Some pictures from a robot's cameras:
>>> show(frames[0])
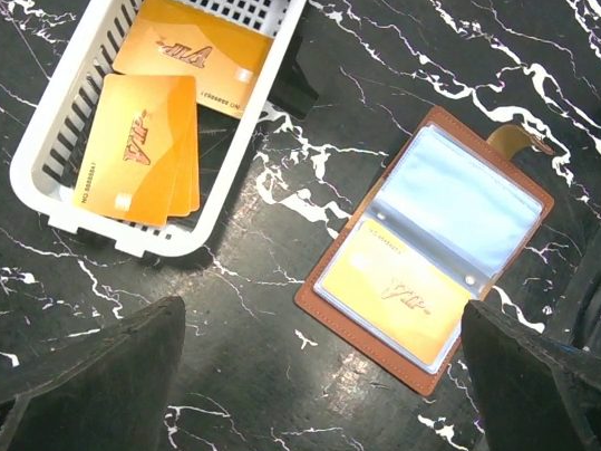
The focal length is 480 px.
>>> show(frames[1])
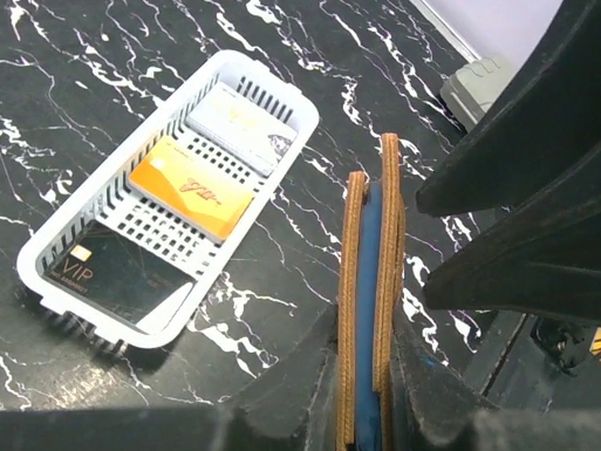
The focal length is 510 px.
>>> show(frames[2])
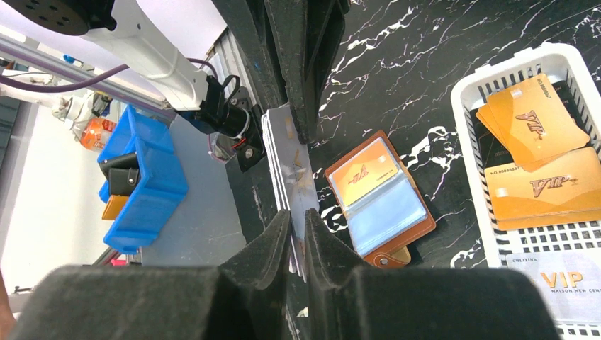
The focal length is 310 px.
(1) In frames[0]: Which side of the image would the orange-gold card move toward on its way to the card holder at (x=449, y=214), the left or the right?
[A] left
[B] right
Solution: B
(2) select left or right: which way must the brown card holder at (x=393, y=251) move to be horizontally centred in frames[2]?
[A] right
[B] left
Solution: B
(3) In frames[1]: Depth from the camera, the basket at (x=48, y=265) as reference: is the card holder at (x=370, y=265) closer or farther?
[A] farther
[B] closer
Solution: B
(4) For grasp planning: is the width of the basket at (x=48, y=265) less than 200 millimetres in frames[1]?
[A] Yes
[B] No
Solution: A
